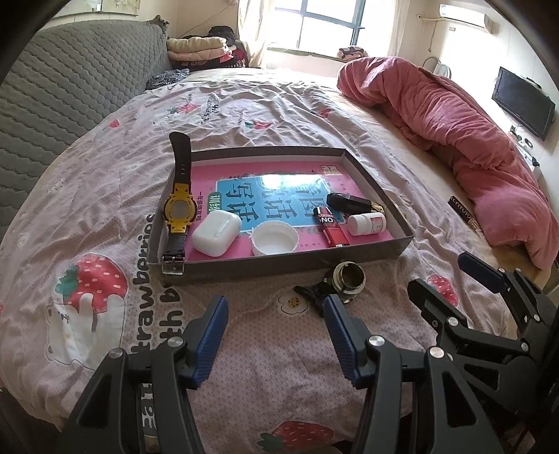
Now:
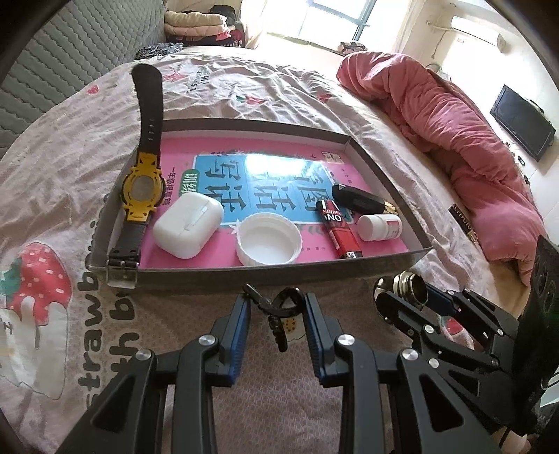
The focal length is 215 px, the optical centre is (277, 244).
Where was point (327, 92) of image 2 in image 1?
[327, 106]
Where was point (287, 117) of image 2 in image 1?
[291, 137]
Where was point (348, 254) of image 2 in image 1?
[337, 246]
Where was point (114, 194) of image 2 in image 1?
[158, 215]
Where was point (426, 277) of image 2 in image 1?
[413, 263]
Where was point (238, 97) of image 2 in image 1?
[246, 123]
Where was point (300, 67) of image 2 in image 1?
[301, 83]
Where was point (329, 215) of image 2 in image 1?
[323, 218]
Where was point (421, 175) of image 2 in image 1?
[419, 173]
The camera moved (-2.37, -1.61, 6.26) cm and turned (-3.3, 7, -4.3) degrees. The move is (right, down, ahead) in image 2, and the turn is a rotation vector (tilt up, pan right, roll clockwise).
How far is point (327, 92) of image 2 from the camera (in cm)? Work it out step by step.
In image 1: (327, 106)
Lens distortion: too large to triangulate
Depth by eye ≈ 50.4 cm
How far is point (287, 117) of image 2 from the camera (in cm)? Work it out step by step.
In image 1: (291, 137)
Lens distortion: too large to triangulate
Depth by eye ≈ 37.8 cm
